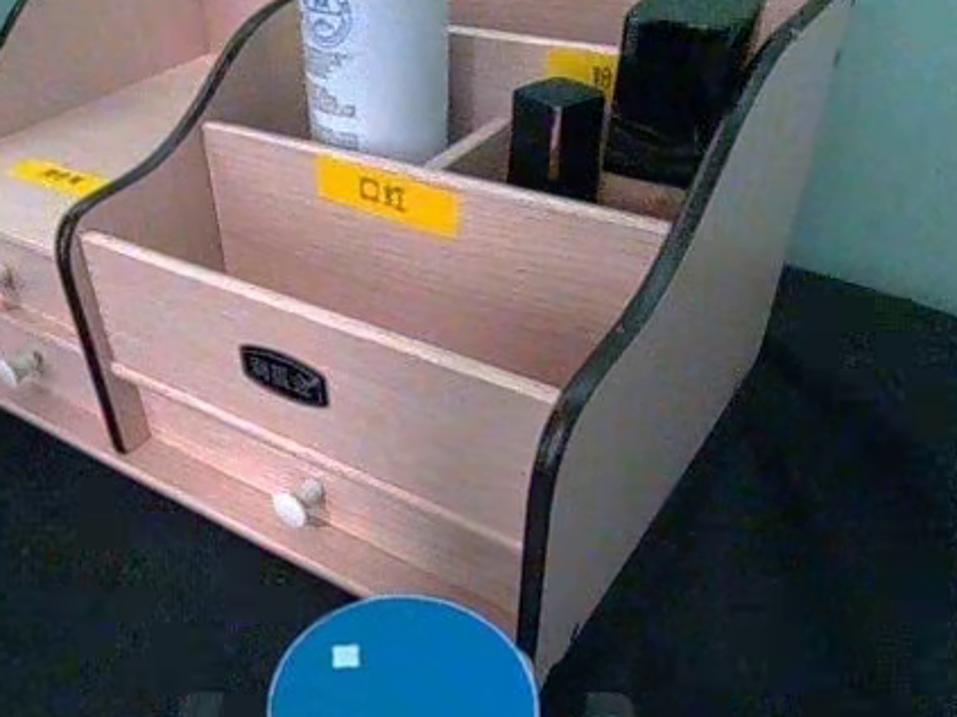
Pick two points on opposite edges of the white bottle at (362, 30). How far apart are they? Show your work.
True size ~ 4.2 cm
Endpoints: (304, 30), (446, 30)
Size in pixels = 446 - 304 = 142 px
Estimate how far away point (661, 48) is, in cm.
21.3
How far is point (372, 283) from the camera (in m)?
0.28
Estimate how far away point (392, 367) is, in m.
0.21
